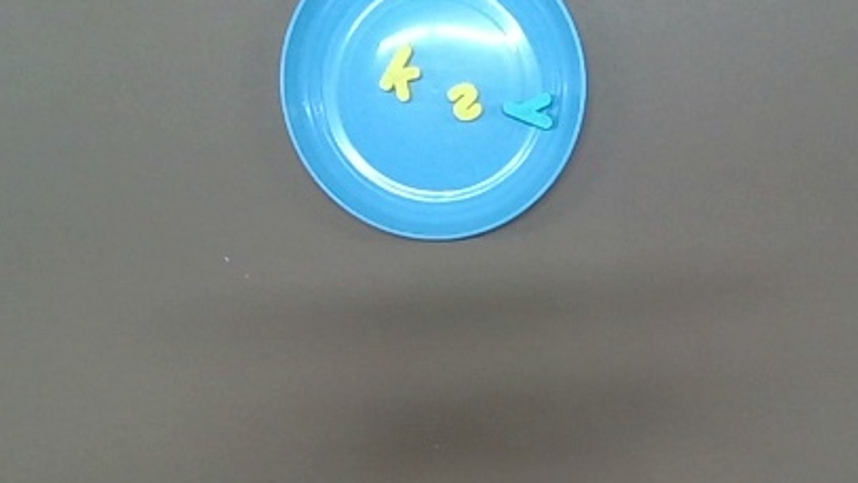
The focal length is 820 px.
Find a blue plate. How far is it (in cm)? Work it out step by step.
Location: (338, 157)
Edge pixels: (281, 83), (587, 83)
Size in the image = 587 - 281 = 306 px
True size: about 20.0 cm
Depth = focal length * true size / size in the image = 820 * 20.0 / 306 = 53.6 cm
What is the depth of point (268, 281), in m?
0.58
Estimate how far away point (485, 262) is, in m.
0.58
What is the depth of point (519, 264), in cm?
57.9
